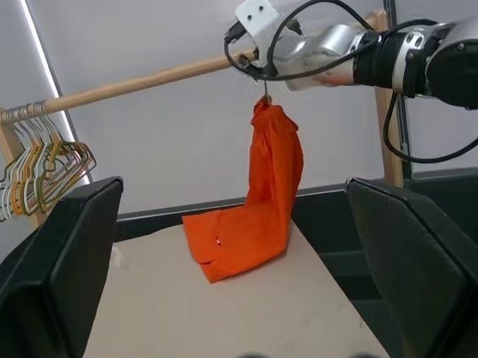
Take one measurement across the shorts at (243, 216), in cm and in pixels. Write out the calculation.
Physical span ≈ 28.6 cm
Endpoints: (206, 277), (297, 132)
Apparent span = √((297 - 206)² + (277 - 132)²) = 171 px
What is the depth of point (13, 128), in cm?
76.3
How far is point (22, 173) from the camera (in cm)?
71.1
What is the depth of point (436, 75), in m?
0.300
